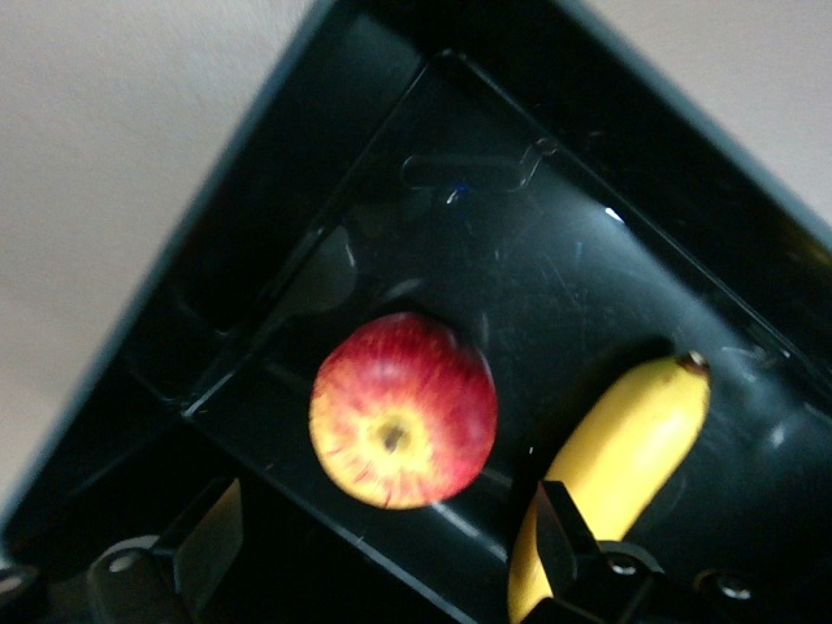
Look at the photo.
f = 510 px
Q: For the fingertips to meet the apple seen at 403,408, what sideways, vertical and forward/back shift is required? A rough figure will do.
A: 5 mm to the right; 29 mm up; 14 mm forward
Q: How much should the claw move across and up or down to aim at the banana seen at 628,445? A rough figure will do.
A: 95 mm to the right; 7 mm up
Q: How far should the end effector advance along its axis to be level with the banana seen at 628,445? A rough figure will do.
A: 40 mm
